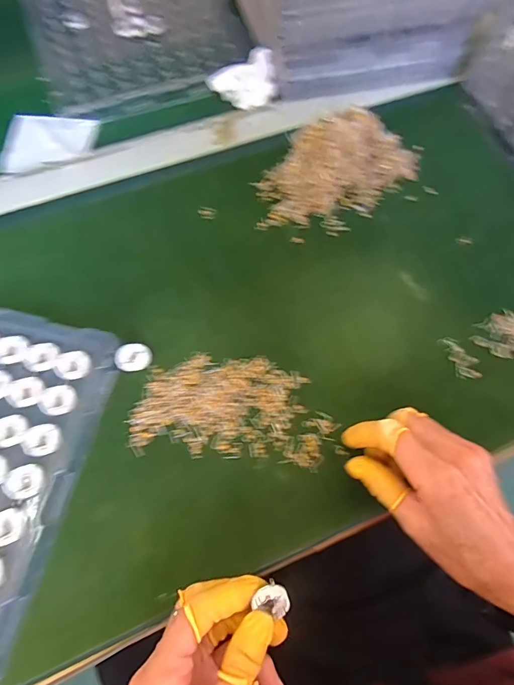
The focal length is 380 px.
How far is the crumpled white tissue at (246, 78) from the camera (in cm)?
45.2
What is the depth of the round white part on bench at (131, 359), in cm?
32.9
